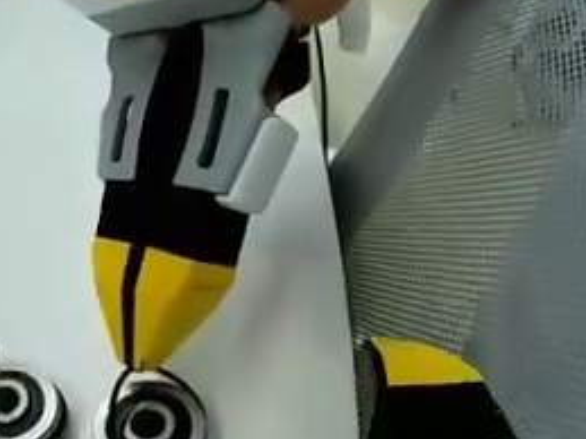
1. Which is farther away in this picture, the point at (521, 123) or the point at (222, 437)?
The point at (521, 123).
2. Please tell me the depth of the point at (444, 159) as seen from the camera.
~253 mm.
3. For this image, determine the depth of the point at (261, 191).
~152 mm.
